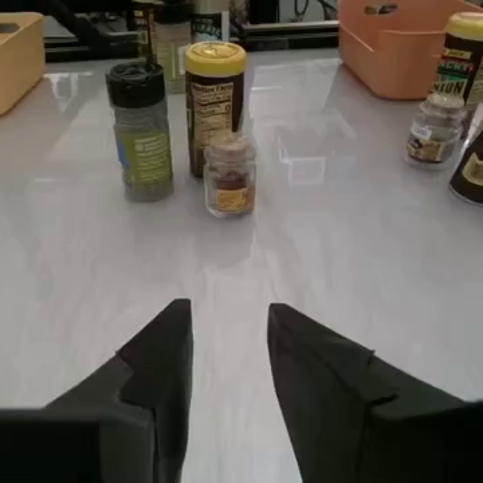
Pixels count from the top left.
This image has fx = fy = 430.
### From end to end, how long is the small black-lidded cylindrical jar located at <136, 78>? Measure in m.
0.113

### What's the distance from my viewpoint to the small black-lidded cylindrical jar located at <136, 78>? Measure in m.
0.322

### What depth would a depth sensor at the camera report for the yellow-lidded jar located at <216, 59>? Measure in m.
0.339

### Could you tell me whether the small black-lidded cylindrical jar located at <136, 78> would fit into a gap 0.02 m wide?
no

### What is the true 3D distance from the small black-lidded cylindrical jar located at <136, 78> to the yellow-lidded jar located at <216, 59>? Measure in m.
0.067

